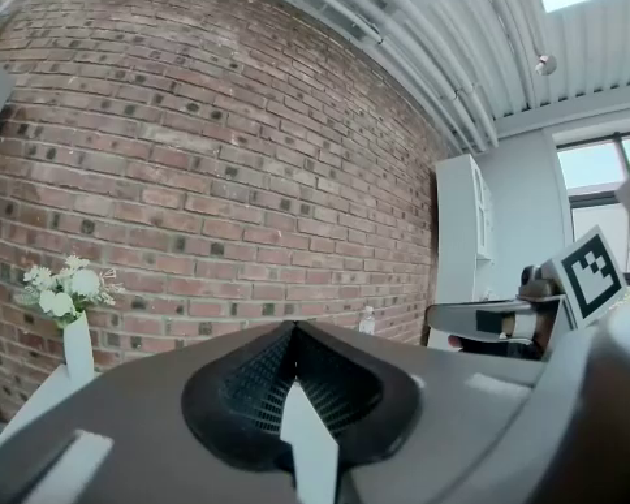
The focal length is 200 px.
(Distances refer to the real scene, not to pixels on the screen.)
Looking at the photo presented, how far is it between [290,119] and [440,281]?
127.4 cm

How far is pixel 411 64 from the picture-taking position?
967 mm

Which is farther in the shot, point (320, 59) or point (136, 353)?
point (320, 59)

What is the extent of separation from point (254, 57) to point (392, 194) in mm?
917

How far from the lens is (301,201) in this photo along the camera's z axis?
67.3cm

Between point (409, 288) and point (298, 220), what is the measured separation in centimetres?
82.4

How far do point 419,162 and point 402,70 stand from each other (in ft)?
2.33

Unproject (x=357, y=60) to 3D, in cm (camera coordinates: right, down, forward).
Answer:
(29.0, -116.1, 87.3)

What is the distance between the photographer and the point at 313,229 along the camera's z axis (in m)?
0.71

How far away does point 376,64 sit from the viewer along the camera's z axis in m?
1.00

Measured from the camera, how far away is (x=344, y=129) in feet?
2.60

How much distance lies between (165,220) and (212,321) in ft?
1.02

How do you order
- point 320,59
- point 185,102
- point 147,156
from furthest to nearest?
point 320,59
point 185,102
point 147,156

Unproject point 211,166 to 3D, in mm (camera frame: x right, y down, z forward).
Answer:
(-301, -247, 491)

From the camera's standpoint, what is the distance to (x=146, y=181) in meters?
0.39

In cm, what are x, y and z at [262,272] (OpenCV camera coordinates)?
(-16.4, 6.7, 60.2)

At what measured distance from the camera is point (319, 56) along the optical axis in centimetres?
70.6

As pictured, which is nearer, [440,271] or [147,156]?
[147,156]

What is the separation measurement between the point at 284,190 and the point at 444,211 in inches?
44.35

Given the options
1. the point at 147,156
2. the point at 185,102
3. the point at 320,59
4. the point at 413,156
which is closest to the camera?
the point at 147,156

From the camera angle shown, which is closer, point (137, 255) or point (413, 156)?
point (137, 255)

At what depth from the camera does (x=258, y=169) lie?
577mm

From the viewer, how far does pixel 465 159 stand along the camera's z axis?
3.484ft
